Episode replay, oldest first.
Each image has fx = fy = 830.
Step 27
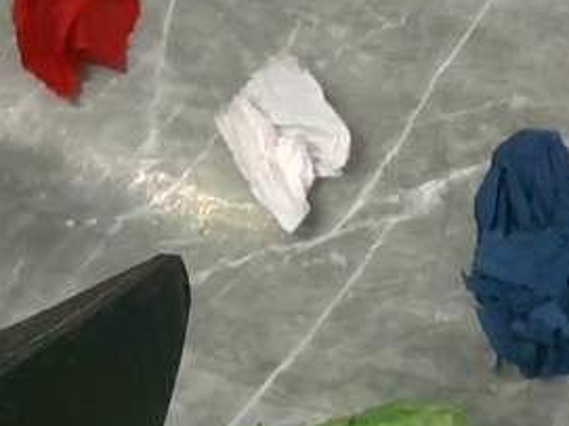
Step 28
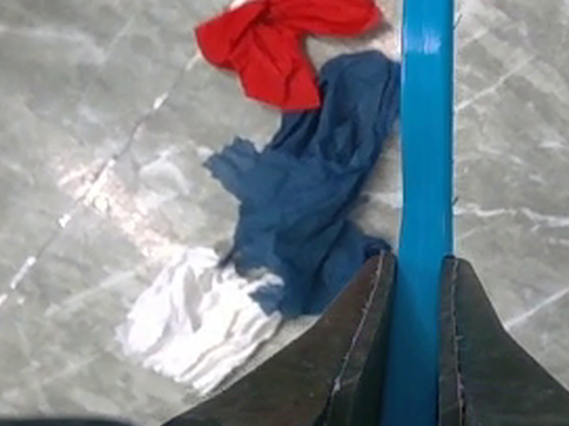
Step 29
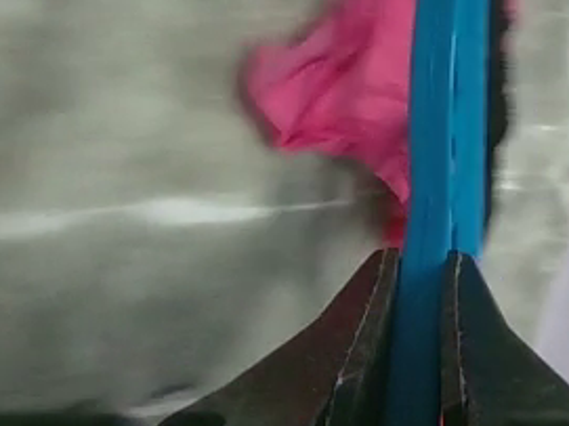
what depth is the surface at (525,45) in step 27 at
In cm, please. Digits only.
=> 41.2
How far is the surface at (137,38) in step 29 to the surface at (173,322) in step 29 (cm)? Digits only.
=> 5.3
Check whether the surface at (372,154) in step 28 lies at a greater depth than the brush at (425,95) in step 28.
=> Yes.
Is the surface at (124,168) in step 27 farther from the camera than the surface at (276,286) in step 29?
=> Yes.
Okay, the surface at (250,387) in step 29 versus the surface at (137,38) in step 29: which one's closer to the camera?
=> surface at (250,387) in step 29
